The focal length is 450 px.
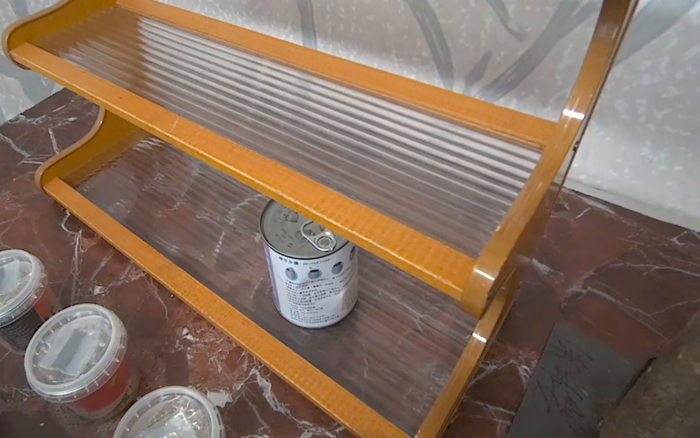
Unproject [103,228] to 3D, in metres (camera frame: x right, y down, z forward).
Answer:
(-0.256, 0.010, 0.441)

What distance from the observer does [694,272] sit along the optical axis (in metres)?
0.431

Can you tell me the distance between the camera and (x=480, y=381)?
36.3 cm

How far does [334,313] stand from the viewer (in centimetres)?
36.6

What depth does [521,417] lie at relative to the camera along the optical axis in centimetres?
34.1

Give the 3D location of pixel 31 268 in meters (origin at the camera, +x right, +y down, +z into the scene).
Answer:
(-0.273, 0.039, 0.357)

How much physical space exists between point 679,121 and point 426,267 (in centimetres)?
36.4

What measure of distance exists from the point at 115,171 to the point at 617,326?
1.791 ft

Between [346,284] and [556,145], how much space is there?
17.1 cm

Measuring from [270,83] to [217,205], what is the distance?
177 mm

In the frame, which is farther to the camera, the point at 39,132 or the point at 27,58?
the point at 39,132

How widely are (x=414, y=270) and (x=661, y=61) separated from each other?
0.352m

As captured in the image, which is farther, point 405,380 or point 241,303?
point 241,303

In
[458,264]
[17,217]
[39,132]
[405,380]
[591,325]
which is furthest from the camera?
[39,132]

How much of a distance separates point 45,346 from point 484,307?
30.8 cm

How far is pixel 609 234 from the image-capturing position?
0.463 metres

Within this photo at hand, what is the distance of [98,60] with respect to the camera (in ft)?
1.305

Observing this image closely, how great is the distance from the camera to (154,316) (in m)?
0.400

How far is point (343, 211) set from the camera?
26.2 centimetres

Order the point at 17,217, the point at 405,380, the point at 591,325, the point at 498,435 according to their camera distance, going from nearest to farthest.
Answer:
the point at 498,435 < the point at 405,380 < the point at 591,325 < the point at 17,217

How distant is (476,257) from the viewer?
0.795 feet

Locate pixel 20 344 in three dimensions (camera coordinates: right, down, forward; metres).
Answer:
(-0.289, 0.102, 0.363)
